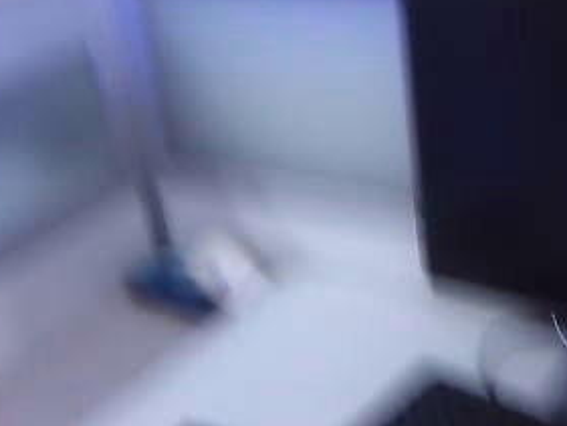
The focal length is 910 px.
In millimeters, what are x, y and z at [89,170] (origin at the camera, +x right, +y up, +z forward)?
(-240, 53, 1144)

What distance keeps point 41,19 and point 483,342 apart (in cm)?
58.6

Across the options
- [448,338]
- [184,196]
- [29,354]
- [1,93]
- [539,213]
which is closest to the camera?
[539,213]

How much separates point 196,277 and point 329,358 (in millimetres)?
246

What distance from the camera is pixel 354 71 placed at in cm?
94.0

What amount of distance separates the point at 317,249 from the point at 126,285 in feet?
0.908

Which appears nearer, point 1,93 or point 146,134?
point 1,93

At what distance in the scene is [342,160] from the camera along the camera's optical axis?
3.297 feet

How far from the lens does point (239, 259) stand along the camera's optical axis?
1.110 metres

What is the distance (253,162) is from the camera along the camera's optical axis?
1.089m

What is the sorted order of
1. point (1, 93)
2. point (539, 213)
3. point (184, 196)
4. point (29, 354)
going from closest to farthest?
1. point (539, 213)
2. point (1, 93)
3. point (29, 354)
4. point (184, 196)

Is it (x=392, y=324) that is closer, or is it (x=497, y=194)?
(x=497, y=194)

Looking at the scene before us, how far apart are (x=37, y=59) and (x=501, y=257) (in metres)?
0.553

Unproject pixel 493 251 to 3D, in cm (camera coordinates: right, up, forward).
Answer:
(18.4, -3.4, 80.3)

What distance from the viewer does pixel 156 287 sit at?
117.0cm

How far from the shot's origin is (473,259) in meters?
0.820

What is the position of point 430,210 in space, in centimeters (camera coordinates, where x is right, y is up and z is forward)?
(13.3, 0.2, 82.5)

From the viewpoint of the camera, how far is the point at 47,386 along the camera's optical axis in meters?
1.050

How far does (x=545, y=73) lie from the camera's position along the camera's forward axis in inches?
27.27

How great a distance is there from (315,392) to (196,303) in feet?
0.936

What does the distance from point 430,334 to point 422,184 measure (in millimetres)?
196

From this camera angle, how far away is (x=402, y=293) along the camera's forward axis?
1017 millimetres

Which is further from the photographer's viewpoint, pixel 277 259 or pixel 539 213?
pixel 277 259
